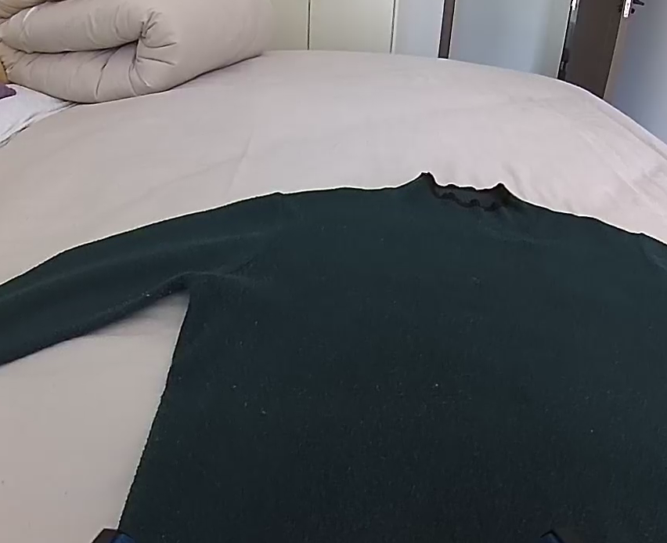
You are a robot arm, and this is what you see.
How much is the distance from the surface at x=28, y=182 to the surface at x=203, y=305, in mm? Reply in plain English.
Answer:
The surface at x=28, y=182 and the surface at x=203, y=305 sit about 491 mm from each other.
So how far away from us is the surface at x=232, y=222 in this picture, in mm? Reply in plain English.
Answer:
From where the picture was taken, the surface at x=232, y=222 is about 440 mm away.
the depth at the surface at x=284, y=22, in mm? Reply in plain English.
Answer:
The camera depth at the surface at x=284, y=22 is 2277 mm.
